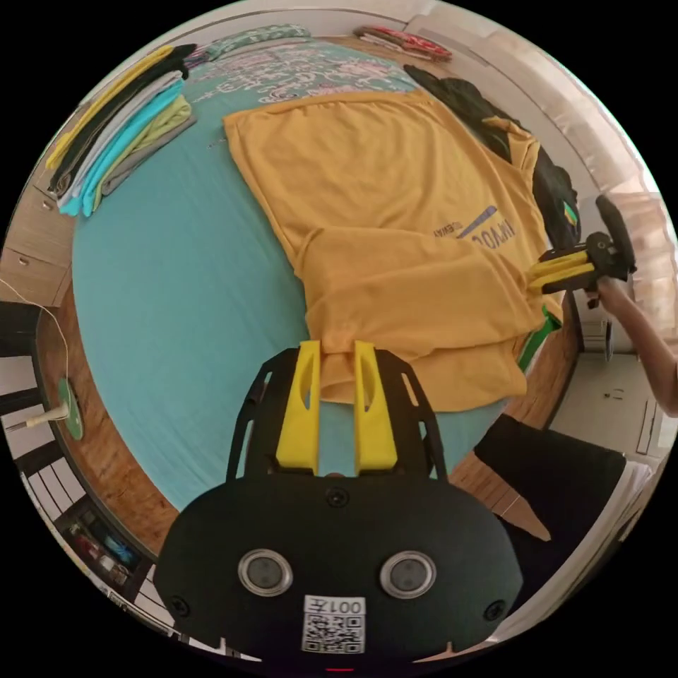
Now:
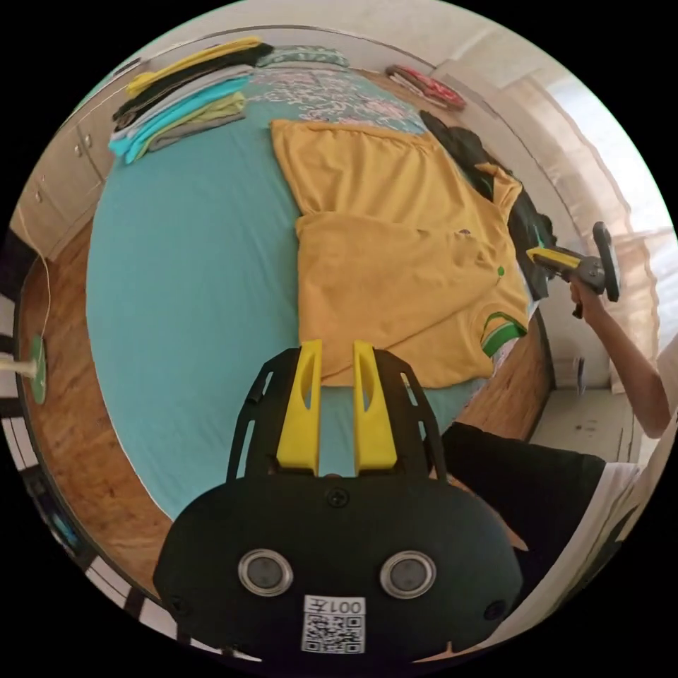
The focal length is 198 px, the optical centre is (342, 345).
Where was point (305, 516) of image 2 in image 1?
on the gripper
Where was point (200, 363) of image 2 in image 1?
[214, 435]
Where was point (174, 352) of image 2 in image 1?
[186, 427]
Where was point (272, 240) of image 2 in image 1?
[251, 280]
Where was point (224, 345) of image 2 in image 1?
[231, 416]
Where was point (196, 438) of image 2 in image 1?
hidden
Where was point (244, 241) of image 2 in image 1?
[218, 290]
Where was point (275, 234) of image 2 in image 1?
[253, 271]
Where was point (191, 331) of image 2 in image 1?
[195, 406]
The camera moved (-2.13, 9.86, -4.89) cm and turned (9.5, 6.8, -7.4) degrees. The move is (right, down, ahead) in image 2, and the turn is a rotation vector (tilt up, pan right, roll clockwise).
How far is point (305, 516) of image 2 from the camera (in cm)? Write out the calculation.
In image 1: it moves with the camera, so can't triangulate
Depth ≈ 4.1 cm
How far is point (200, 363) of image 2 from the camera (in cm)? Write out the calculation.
In image 1: (214, 435)
Lens distortion: too large to triangulate
Depth ≈ 21.2 cm
